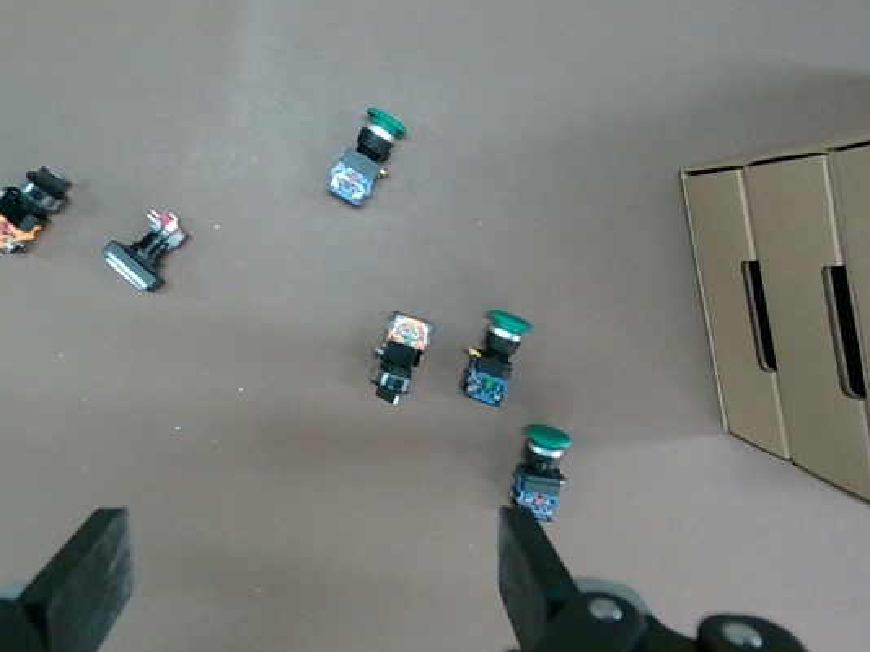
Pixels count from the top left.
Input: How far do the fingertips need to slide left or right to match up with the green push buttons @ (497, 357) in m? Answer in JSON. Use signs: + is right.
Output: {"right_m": 0.136}
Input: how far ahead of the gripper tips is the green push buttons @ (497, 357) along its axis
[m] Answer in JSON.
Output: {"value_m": 0.376}
